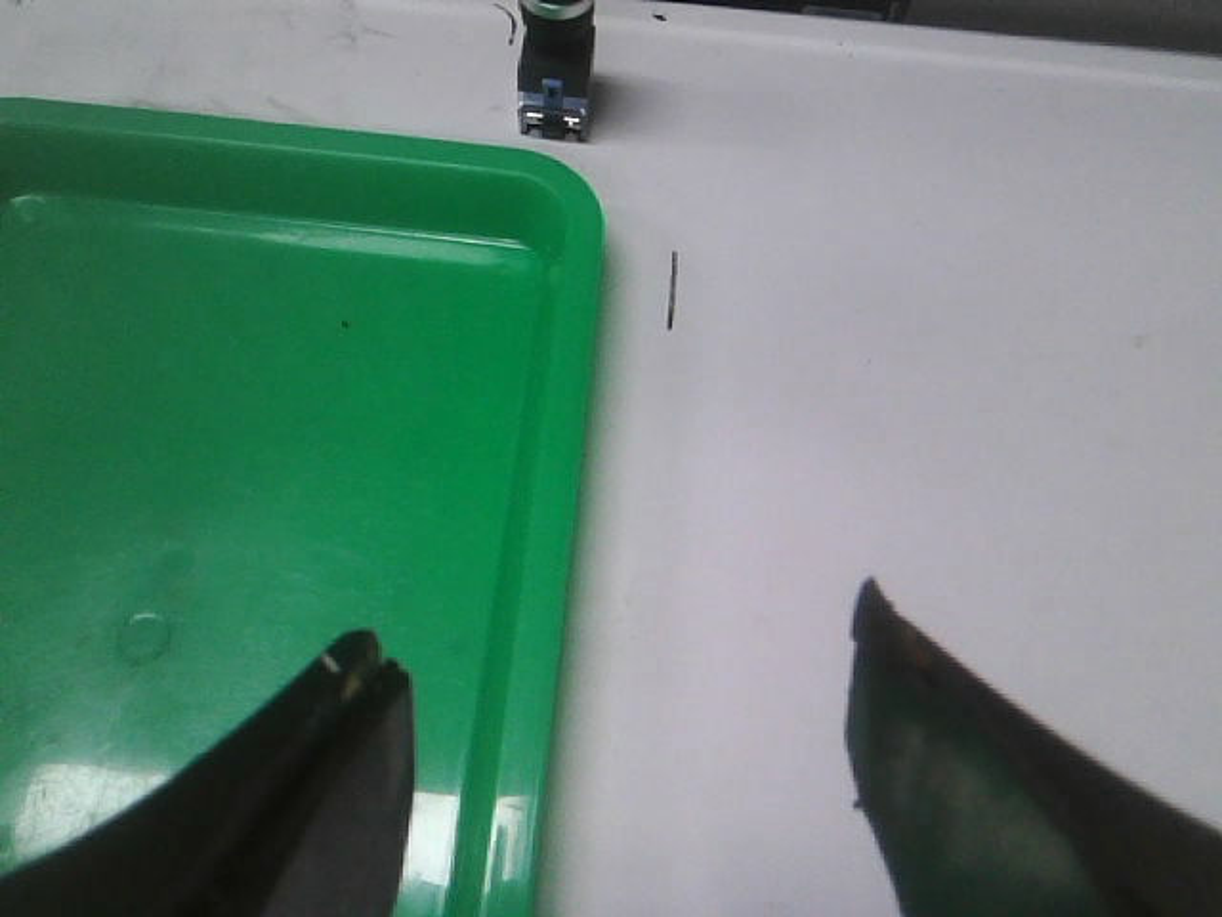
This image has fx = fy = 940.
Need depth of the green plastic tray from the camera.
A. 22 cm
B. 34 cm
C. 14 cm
B
